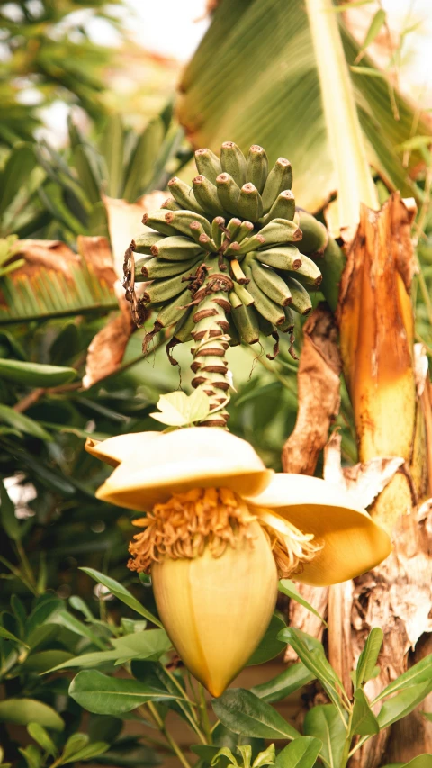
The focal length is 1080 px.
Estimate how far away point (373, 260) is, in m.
1.770
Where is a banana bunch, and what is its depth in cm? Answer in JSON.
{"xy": [229, 249], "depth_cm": 135.4}
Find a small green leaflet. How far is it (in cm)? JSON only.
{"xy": [182, 408], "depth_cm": 127.3}
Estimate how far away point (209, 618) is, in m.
1.188
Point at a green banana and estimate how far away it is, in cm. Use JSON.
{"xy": [161, 268], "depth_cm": 137.8}
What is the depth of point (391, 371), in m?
1.749
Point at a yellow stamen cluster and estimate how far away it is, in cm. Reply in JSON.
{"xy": [214, 531], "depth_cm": 120.1}
